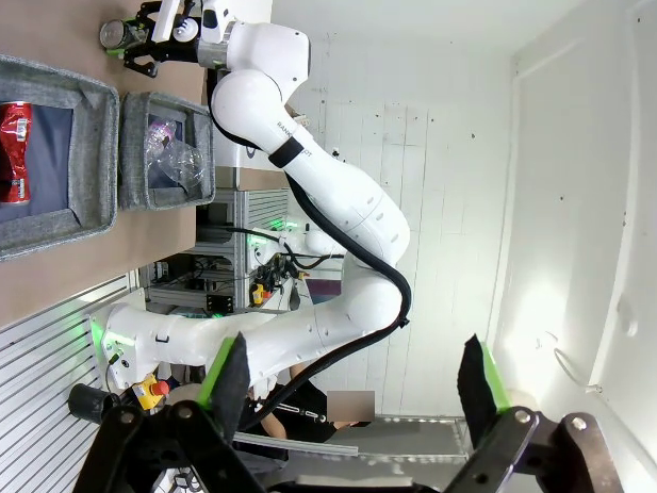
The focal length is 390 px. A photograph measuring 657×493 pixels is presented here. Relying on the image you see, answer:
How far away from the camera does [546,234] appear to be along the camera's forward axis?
8.110ft

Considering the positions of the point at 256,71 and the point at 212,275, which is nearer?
the point at 256,71

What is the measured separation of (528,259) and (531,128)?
1.064 meters

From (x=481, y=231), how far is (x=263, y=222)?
206.7 cm

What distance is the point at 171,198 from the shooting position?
81.7 cm

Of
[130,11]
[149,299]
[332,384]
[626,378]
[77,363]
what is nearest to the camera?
[130,11]

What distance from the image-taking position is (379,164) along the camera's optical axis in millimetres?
3358

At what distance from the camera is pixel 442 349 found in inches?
138.93

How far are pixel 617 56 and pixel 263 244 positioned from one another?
221.9cm

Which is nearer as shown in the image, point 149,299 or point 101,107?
point 101,107

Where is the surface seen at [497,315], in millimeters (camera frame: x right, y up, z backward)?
(1560, -637, -3306)

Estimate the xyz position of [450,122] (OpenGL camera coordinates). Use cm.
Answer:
(108.3, 110.0, -320.9)

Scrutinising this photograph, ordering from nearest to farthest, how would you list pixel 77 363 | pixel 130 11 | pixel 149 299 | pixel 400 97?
pixel 130 11, pixel 77 363, pixel 149 299, pixel 400 97

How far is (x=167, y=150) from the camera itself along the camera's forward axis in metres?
0.725

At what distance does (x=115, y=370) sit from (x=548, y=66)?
3.139 metres

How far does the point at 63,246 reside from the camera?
50.6cm

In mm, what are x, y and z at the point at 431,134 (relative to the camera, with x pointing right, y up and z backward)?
(910, 991, -3250)

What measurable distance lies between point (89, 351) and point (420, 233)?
3003mm

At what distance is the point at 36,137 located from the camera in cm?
41.4

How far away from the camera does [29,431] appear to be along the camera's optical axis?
1.690 feet

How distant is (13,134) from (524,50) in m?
3.572

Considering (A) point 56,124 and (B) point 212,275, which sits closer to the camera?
(A) point 56,124

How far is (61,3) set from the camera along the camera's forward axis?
39.1cm
